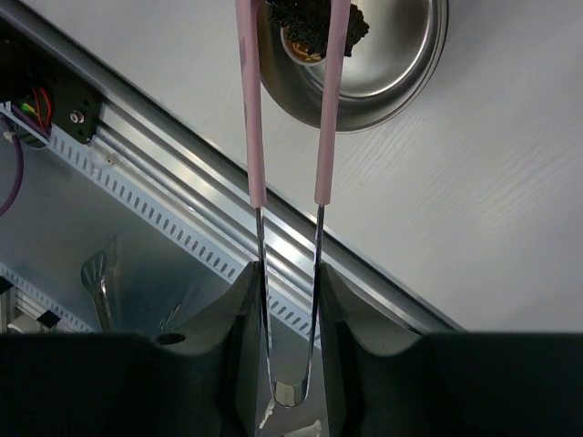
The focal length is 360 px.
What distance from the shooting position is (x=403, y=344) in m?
0.065

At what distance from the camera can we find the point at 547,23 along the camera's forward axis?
220 millimetres

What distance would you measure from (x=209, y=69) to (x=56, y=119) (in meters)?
0.208

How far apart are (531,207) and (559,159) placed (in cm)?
4.1

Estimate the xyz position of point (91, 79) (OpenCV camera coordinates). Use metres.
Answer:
(-0.206, -0.144, 0.356)

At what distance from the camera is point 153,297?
519mm

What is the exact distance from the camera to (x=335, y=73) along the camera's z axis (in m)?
0.114

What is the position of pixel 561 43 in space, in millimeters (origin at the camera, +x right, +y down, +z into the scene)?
(168, -113, 223)

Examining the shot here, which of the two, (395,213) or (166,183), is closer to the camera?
(395,213)

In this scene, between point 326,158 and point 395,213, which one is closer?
point 326,158

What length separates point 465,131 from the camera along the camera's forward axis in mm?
268

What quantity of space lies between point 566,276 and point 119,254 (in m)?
0.513

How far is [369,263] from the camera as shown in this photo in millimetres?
361

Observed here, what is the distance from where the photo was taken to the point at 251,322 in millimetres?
95

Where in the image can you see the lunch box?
(401, 64)

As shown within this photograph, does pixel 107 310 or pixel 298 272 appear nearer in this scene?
pixel 298 272

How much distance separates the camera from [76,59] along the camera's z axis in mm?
353

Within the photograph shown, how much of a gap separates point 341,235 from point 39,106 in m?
0.357
